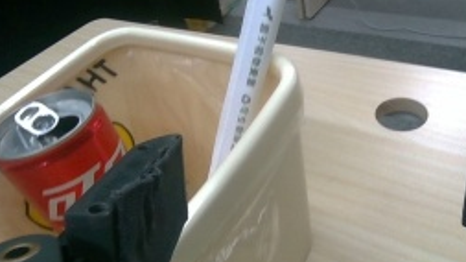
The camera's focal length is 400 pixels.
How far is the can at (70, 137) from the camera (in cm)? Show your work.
True span: about 5.4 cm
Edge pixels: (19, 187), (102, 108)
Span in pixels = sqrt((102 - 19)^2 + (187 - 108)^2) = 115 px
Depth = focal length * true span / span in pixels = 400 * 5.4 / 115 = 18.8 cm
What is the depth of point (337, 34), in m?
1.766
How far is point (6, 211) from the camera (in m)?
0.235
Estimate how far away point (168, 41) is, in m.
0.260
